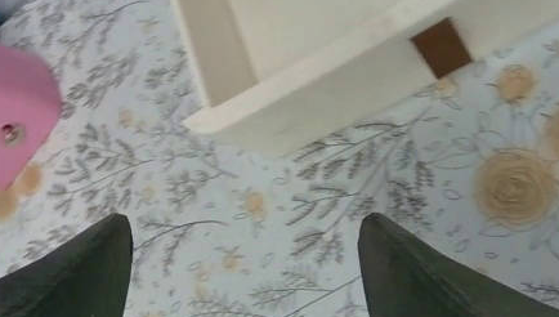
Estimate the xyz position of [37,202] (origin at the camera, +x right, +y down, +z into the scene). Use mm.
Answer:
(-211, 39, 474)

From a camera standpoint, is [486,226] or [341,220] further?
[341,220]

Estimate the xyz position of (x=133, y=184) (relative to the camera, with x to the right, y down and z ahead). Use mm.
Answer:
(-113, 20, 423)

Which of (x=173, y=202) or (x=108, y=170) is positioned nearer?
(x=173, y=202)

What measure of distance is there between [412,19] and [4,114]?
34.4cm

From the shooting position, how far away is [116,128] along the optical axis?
0.442 metres

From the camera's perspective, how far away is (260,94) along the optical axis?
0.286 meters

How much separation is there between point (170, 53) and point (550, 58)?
0.262 m

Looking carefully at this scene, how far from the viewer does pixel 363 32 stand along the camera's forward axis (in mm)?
264

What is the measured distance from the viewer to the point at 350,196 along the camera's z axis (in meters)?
0.336

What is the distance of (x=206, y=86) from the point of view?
0.306 metres

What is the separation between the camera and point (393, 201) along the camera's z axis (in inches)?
12.71

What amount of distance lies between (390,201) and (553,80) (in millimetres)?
105

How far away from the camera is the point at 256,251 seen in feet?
1.181

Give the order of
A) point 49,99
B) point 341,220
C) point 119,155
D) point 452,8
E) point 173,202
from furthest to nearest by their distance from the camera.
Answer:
point 49,99 > point 119,155 > point 173,202 > point 341,220 > point 452,8

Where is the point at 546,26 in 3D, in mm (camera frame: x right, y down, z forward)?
(140, -70, 300)

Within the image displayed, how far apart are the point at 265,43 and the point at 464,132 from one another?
0.473 feet

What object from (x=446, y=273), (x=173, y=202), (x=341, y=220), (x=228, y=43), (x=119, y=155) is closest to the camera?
(x=446, y=273)

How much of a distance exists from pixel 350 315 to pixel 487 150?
119 mm

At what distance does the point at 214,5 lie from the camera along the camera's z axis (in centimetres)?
36.9

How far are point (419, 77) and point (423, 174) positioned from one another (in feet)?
0.176

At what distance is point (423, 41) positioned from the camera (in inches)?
10.52

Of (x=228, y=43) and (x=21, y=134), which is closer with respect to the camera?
(x=228, y=43)
